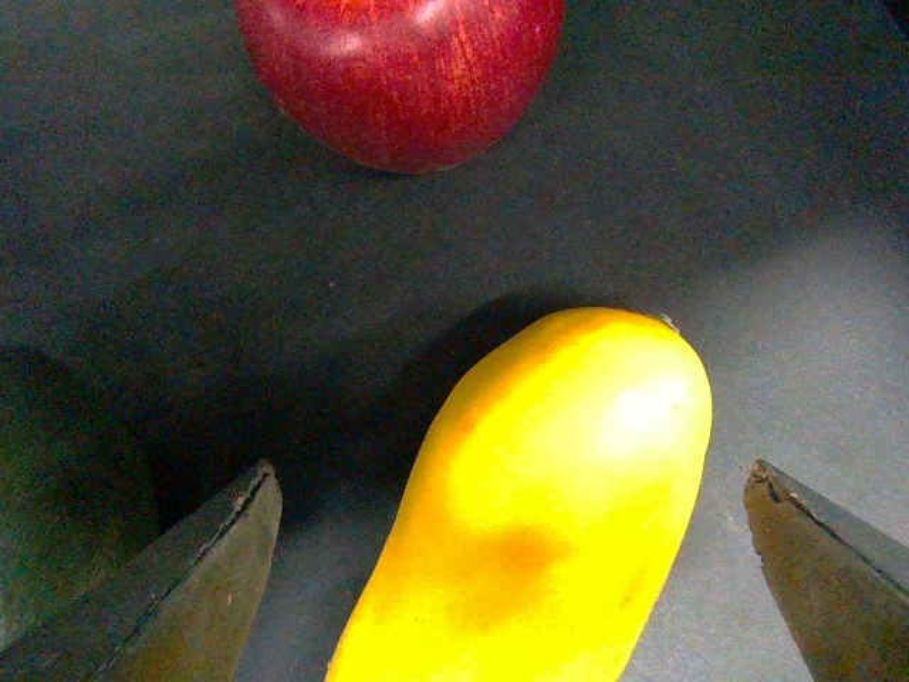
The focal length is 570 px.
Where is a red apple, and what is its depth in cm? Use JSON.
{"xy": [401, 71], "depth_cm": 12.3}
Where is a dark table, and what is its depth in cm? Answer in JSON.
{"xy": [796, 171], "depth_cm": 17.4}
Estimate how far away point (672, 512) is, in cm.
11.2
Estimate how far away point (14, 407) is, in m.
0.120
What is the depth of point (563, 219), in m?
0.171
